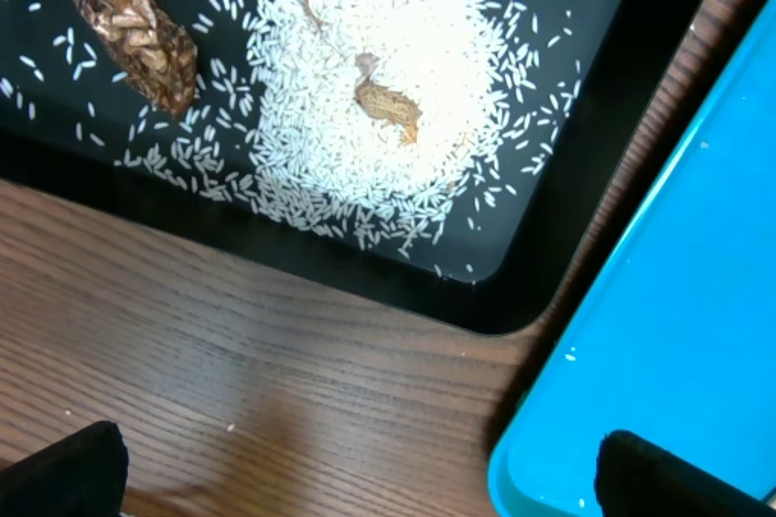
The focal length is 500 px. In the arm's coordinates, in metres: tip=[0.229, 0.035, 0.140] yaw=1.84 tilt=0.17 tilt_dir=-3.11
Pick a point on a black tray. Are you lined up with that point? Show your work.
Black tray: pixel (492, 301)
Going straight down, the gripper lands at: (350, 270)
Gap right in the image ≈ 0.066 m
Gap up in the image ≈ -0.017 m
Image right, in the arm's axes = (cos(yaw), sin(yaw)) = (cos(1.84), sin(1.84)) = (-0.266, 0.964)
Image up, in the arm's axes = (-sin(yaw), cos(yaw)) = (-0.964, -0.266)
Move = gap right × image right + gap up × image up = 0.066 × (-0.266, 0.964) + (-0.017) × (-0.964, -0.266) = (-0.001, 0.068) m
Goal = tip + move = (0.229, 0.035) + (-0.001, 0.068) = (0.228, 0.103) m
Distance to move = √((-0.001)² + 0.068²) = 0.068 m
Lined up (within 0.02 m)? 0.068 ≥ 0.02, so no
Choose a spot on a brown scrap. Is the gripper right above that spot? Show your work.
Brown scrap: pixel (387, 105)
Going straight down, the gripper lands at: (350, 270)
Gap right in the image ≈ 0.015 m
Gap up in the image ≈ 0.069 m
Image right, in the arm's axes = (cos(yaw), sin(yaw)) = (cos(1.84), sin(1.84)) = (-0.266, 0.964)
Image up, in the arm's axes = (-sin(yaw), cos(yaw)) = (-0.964, -0.266)
Move = gap right × image right + gap up × image up = 0.015 × (-0.266, 0.964) + 0.069 × (-0.964, -0.266) = (-0.071, -0.004) m
Goal = tip + move = (0.229, 0.035) + (-0.071, -0.004) = (0.158, 0.031) m
Distance to move = √((-0.071)² + (-0.004)²) = 0.071 m
Lined up (within 0.02 m)? 0.071 ≥ 0.02, so no
